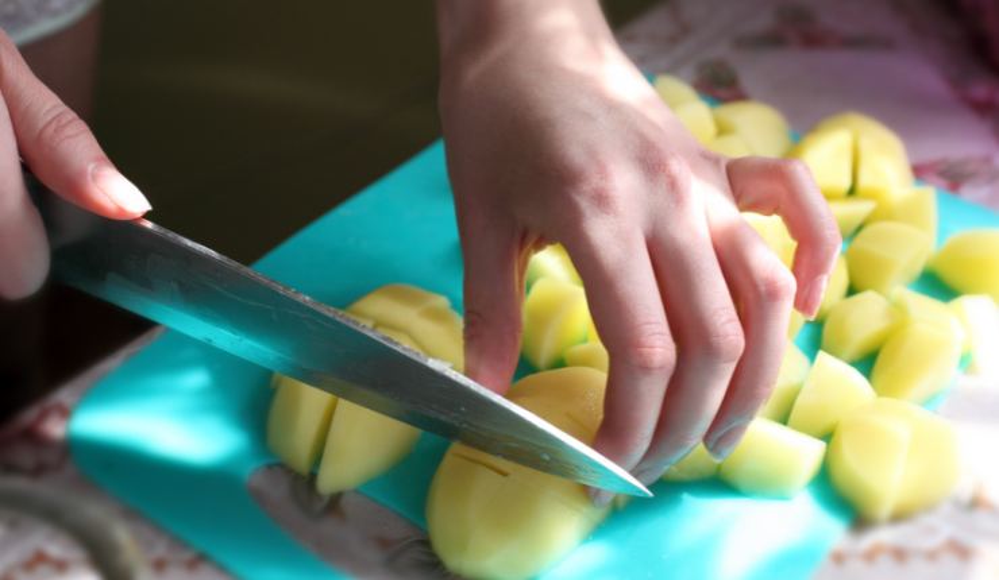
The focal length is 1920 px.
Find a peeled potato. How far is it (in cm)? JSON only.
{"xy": [893, 459], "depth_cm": 57.3}
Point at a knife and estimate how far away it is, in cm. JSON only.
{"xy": [301, 340], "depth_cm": 53.5}
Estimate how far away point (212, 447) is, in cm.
59.1
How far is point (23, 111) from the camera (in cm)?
51.5
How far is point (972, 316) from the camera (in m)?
0.634
